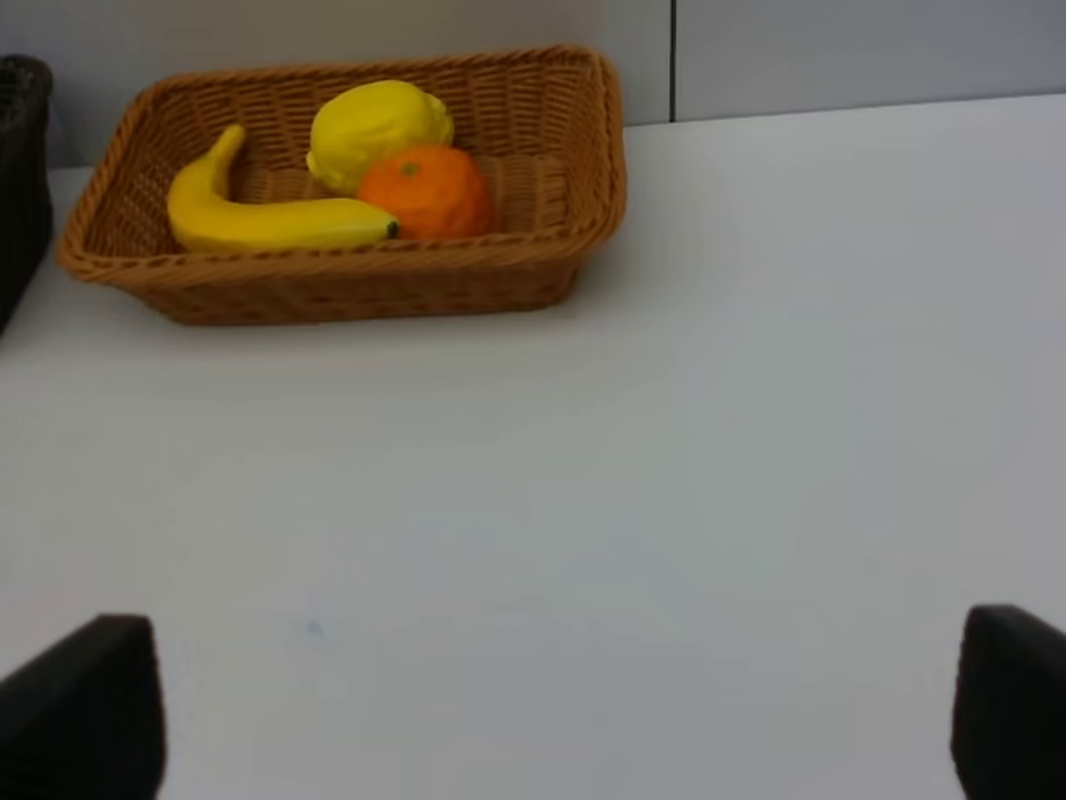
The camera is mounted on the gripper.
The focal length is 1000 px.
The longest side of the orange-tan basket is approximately 29.9 cm.
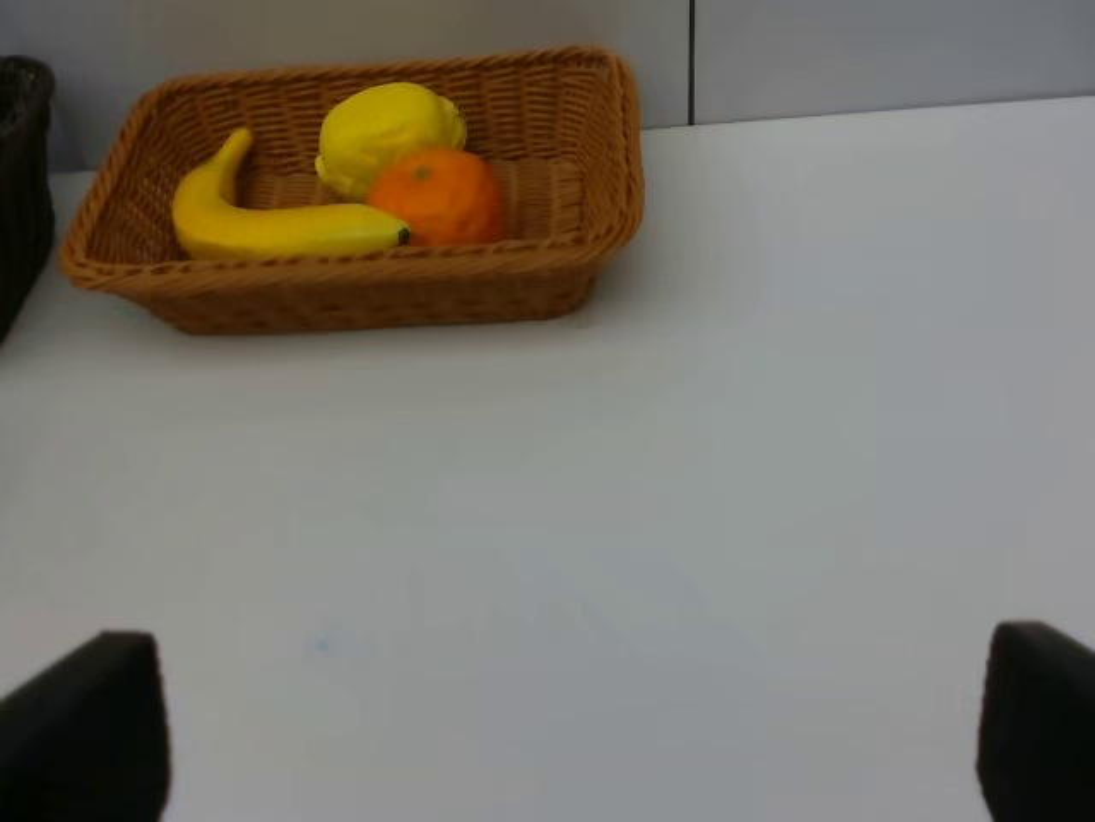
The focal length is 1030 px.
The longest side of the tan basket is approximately 29.9 cm.
